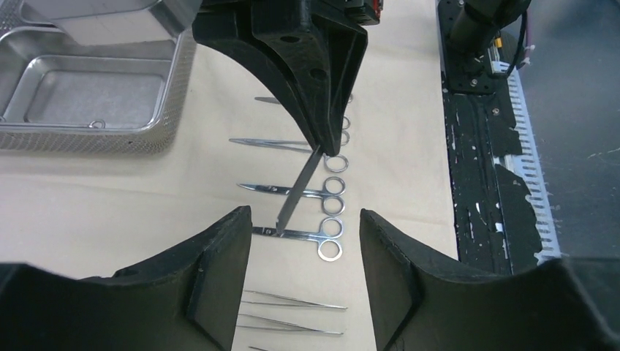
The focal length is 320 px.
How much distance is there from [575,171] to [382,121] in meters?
0.273

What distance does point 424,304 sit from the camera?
0.067 m

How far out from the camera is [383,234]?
0.108m

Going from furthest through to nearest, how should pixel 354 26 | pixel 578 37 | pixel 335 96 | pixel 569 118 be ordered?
1. pixel 578 37
2. pixel 569 118
3. pixel 335 96
4. pixel 354 26

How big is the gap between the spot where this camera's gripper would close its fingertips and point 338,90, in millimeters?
84

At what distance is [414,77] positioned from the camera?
1.582ft

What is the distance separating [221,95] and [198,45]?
0.343 feet

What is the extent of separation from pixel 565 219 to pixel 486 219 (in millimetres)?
105

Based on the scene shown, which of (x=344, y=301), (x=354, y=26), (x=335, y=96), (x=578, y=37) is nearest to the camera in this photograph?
(x=354, y=26)

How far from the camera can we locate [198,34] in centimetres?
12.4

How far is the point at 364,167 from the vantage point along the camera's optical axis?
1.372 ft

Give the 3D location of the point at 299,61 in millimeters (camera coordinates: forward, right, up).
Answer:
(138, -5, 50)

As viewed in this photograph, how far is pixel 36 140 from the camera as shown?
370 mm

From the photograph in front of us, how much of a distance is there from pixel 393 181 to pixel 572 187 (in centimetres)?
24.5

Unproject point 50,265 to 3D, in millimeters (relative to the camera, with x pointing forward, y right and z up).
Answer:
(352, -292, -99)

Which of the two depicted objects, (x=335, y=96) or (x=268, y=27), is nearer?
(x=268, y=27)

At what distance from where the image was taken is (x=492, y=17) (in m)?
0.421

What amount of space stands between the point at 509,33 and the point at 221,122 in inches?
19.50

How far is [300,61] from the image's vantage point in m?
0.136

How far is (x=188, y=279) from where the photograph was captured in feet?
0.239

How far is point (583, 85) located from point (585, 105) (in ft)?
0.131

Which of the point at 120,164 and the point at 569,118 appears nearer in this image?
the point at 120,164

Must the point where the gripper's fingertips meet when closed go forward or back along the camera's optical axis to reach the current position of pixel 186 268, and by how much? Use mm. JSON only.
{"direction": "back", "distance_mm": 72}

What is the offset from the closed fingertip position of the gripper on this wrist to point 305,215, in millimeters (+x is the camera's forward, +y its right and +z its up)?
(240, -3, -29)

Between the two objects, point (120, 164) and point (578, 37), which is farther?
point (578, 37)

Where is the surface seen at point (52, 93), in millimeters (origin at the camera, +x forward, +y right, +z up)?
(436, -359, 118)

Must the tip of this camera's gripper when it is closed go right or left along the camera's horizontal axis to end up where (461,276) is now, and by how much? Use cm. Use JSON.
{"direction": "right", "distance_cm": 3.6}
